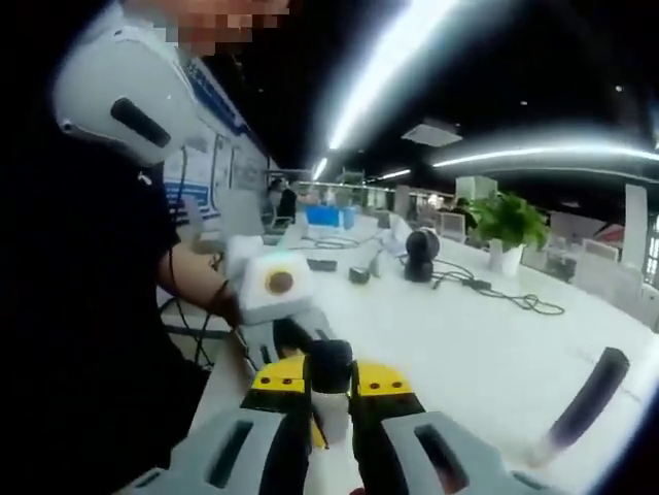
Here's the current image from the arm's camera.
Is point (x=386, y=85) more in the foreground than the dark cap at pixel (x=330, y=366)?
No.
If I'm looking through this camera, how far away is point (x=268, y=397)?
0.07 m.
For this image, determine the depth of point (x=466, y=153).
3.68 m.
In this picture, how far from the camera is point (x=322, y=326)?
0.20 m.
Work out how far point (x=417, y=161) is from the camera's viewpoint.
4.79 m.
